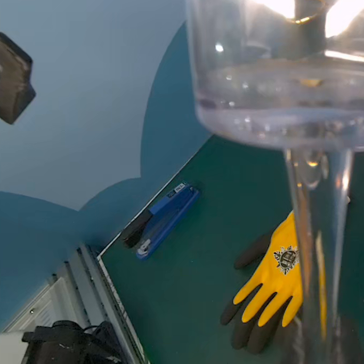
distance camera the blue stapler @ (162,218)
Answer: 749 mm.
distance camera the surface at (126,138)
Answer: 834 mm.
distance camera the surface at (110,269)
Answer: 801 mm.
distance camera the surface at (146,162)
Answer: 874 mm.
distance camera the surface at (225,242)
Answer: 645 mm.
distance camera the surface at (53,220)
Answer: 856 mm.
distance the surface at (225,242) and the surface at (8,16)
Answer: 488 mm.
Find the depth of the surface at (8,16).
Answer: 683 mm.
